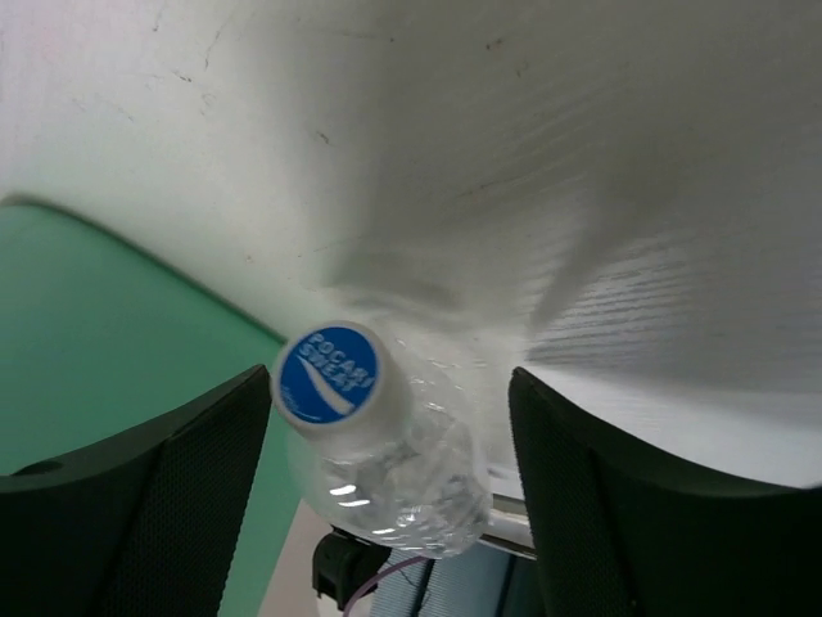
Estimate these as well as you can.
Prompt: What's the sideways direction that gets the gripper clear of the blue label?
Response: right

Prompt: In the wrist camera's frame, what's the left/right, up/down and forward/back translation from the short bottle at <369, 408> to the blue label at <329, 375>?
Response: left: 0.9cm; up: 0.7cm; forward: 0.3cm

